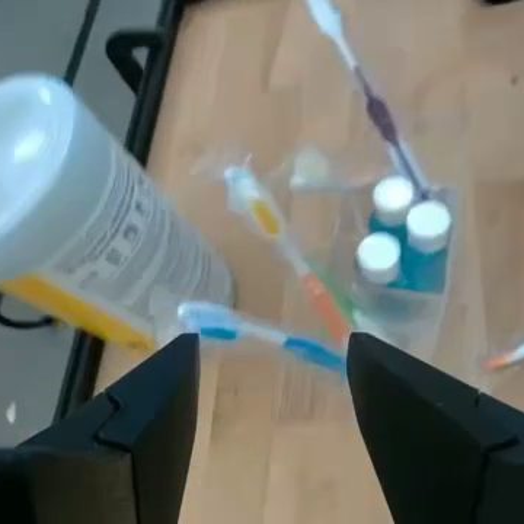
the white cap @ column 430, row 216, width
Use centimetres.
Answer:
approximately 2.2 cm
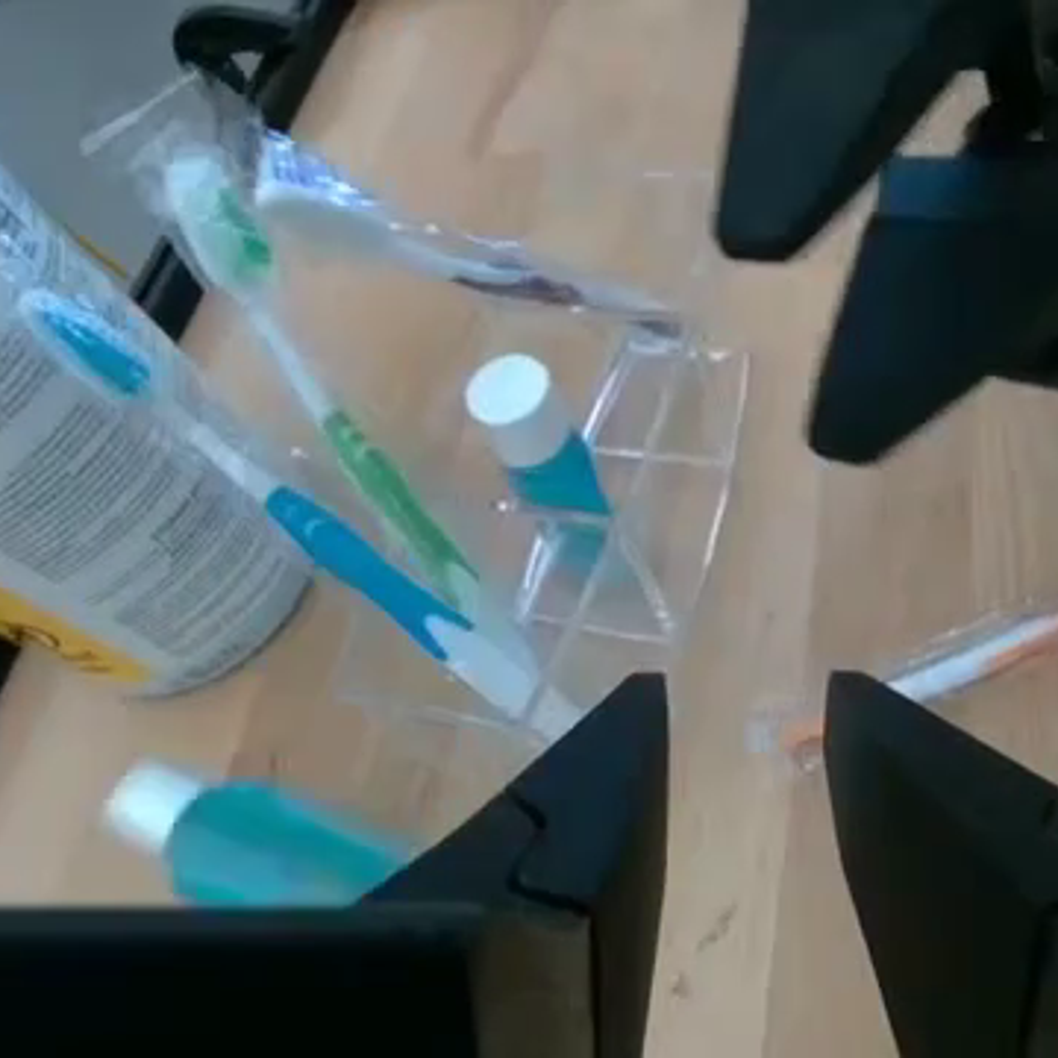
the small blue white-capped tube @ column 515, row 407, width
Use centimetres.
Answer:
approximately 2.1 cm
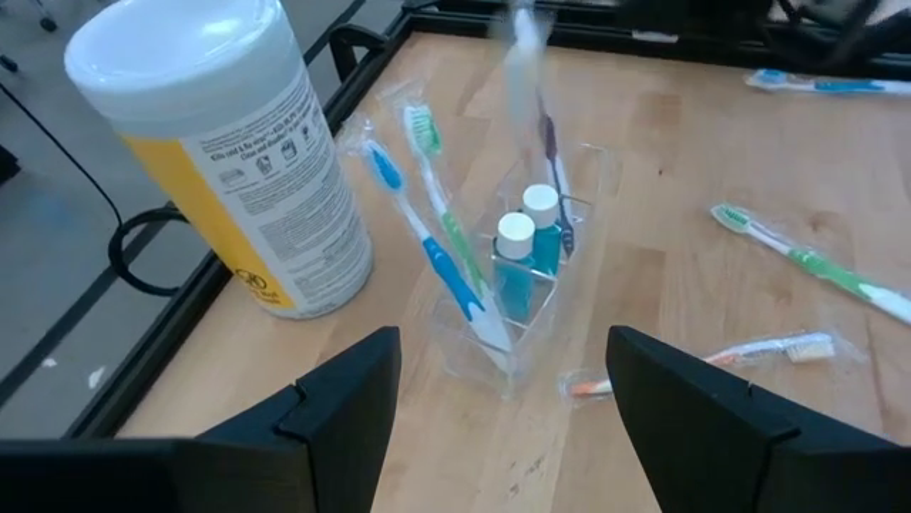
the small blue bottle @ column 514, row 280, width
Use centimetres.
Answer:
approximately 2.3 cm
